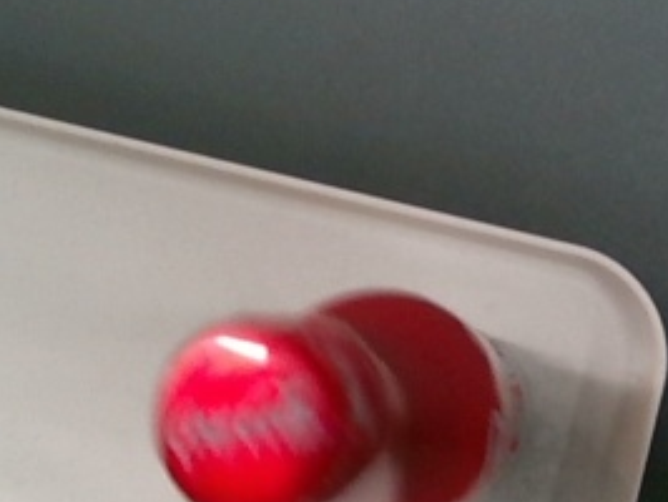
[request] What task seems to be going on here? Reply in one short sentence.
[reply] The camera may be nearing a shiny object to pick it up or put it down, but one photo can't confirm the task.
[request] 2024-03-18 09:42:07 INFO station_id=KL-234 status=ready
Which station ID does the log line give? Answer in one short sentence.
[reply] The station ID in the log line is KL-234.
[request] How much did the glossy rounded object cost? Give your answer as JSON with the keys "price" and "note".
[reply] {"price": null, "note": "The photo can't show what the object cost."}
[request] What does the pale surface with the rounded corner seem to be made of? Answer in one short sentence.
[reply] It looks like smooth plastic, though the photo doesn't make that certain.
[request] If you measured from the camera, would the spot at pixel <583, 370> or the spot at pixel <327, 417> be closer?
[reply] the spot at pixel <327, 417>
